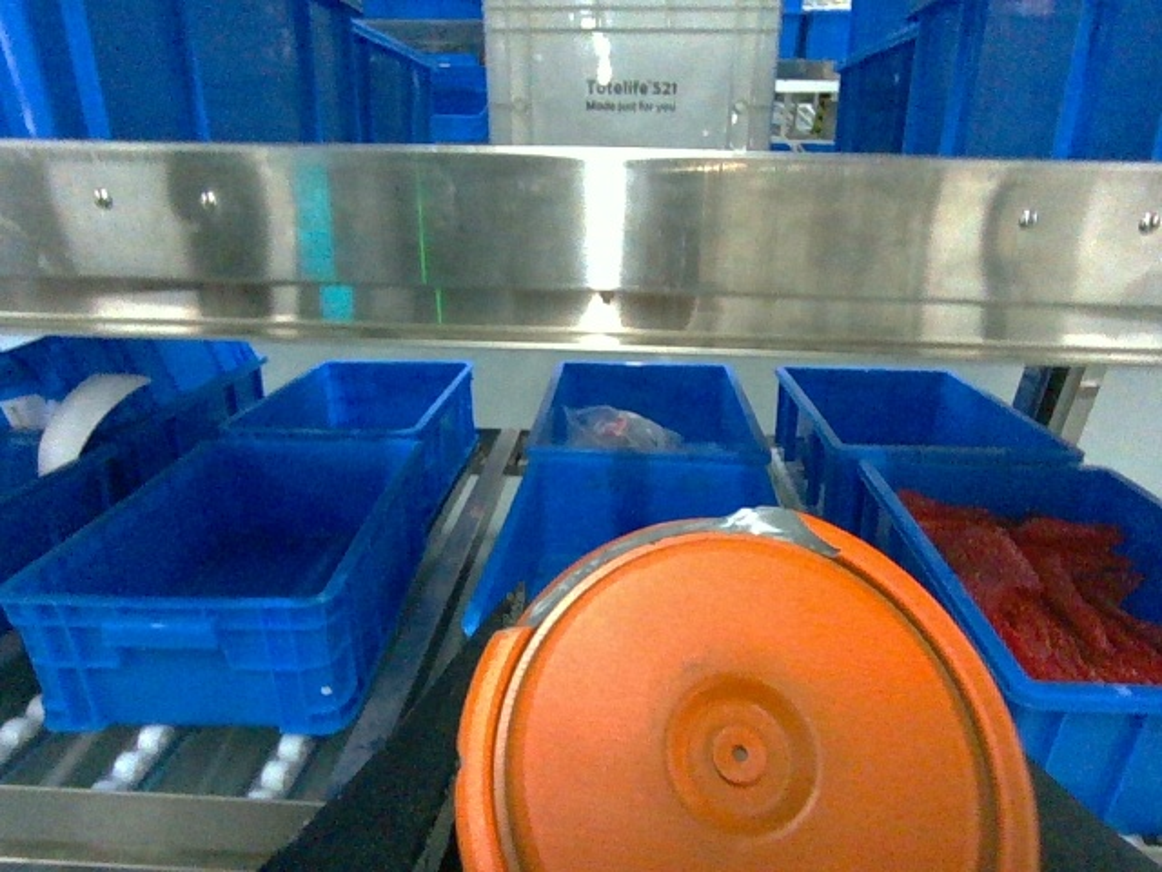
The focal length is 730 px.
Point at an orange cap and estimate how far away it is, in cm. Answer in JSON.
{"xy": [723, 698], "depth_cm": 6.4}
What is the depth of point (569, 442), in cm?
121.8
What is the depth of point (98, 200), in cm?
37.4
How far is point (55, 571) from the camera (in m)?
0.731
